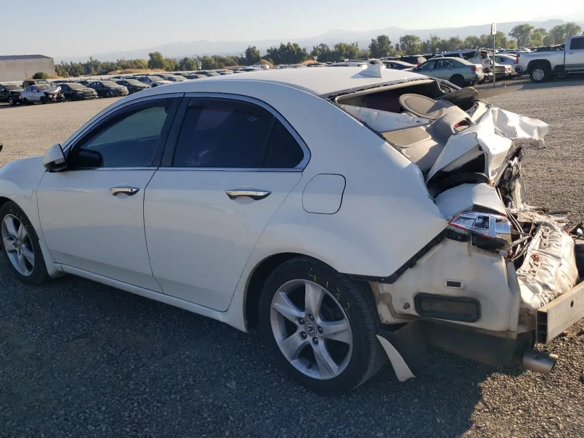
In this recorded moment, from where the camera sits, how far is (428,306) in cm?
285

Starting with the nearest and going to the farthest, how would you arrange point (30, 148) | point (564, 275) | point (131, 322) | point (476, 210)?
point (476, 210) < point (564, 275) < point (131, 322) < point (30, 148)

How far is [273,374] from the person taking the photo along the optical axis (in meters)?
3.61

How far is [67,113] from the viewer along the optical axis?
28616 mm

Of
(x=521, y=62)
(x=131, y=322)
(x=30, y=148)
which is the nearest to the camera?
(x=131, y=322)

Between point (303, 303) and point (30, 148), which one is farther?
point (30, 148)

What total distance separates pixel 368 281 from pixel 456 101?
1.89 metres

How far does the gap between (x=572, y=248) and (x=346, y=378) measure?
1.77 meters

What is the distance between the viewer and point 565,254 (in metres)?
3.59

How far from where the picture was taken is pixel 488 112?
381 centimetres

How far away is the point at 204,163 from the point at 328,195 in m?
0.99

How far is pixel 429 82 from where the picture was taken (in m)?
4.27

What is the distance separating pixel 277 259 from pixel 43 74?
76.5 meters

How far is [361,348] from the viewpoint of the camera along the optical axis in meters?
3.08

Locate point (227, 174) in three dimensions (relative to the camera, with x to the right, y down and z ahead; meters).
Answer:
(-0.39, -0.27, 3.55)

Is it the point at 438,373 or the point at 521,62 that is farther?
the point at 521,62

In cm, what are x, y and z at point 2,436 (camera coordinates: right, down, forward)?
(-155, 116, 315)

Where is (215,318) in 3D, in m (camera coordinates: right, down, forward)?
(-0.49, 0.63, 3.73)

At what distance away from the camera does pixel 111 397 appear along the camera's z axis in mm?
3453

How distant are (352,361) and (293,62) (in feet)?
238

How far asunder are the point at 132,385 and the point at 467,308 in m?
2.07

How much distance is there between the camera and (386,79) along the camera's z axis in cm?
401

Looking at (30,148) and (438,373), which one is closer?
(438,373)
